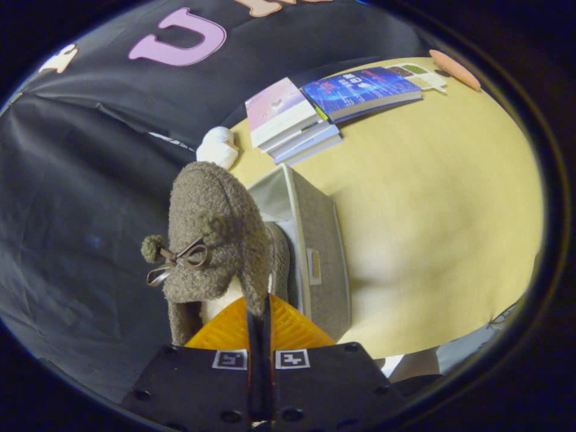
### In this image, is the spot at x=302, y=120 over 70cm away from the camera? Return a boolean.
false

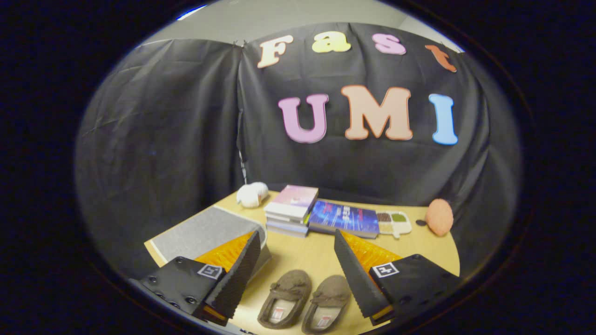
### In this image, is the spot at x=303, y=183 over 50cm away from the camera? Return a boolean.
true

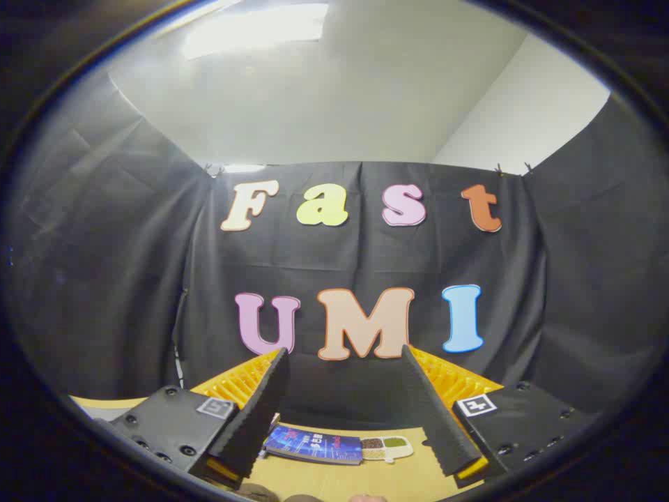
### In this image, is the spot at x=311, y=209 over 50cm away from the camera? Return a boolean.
true

